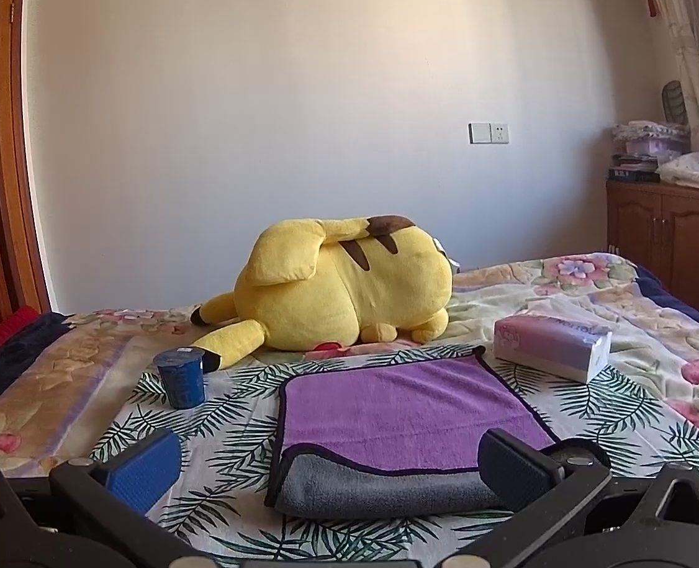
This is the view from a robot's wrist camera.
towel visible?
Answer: yep
